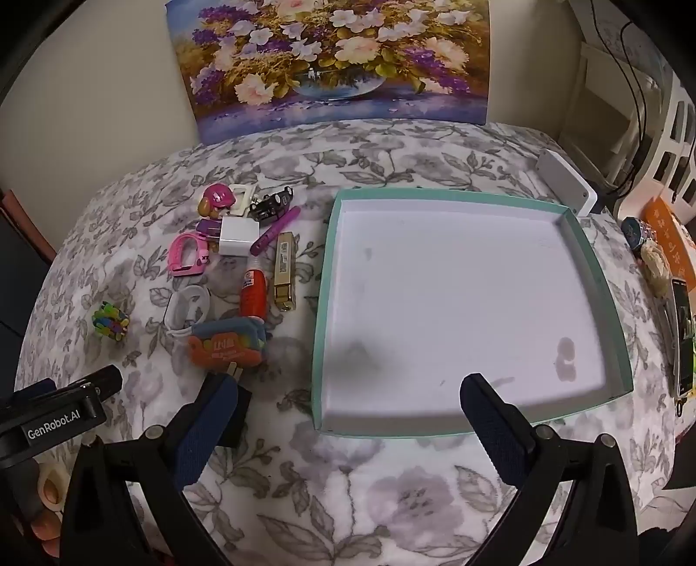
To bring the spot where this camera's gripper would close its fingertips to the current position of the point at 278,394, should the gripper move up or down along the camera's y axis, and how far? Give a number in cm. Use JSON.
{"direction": "down", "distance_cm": 4.0}

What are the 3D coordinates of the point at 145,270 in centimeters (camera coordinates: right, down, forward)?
(-27.6, -3.9, 28.8)

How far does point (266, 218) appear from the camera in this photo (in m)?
0.262

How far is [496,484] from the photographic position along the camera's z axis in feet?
0.468

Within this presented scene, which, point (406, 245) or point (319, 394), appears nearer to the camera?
point (319, 394)

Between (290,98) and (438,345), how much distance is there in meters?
0.482

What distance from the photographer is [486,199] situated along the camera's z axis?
25.1 centimetres

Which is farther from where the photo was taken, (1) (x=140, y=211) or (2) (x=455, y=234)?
(1) (x=140, y=211)

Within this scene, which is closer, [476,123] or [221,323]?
[221,323]

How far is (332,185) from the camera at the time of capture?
1.016 feet

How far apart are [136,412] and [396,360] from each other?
10.47 inches

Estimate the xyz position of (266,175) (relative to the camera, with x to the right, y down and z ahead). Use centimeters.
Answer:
(-11.5, -17.7, 34.0)

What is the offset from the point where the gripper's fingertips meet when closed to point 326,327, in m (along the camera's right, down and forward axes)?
(-0.017, -0.014, 0.076)

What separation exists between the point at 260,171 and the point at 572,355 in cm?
44.0

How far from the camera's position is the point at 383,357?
20.4cm

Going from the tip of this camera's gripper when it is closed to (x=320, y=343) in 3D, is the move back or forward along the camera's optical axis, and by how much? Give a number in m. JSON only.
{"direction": "forward", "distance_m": 0.066}

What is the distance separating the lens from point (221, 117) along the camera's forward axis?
15.99 inches

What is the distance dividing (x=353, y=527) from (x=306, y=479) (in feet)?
0.170

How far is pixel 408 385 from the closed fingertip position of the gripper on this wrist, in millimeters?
82

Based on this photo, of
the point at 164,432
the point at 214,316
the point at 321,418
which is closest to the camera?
the point at 164,432

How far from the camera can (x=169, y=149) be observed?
481 mm

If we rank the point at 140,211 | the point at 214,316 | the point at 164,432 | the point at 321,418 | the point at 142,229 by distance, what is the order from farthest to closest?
the point at 140,211, the point at 142,229, the point at 214,316, the point at 321,418, the point at 164,432

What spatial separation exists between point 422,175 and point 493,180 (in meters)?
0.103

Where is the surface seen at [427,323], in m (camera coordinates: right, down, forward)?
(0.067, 0.020, 0.214)

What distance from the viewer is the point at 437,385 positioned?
18.8cm

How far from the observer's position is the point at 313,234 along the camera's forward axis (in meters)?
0.279

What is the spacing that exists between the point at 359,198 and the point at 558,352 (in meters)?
0.252
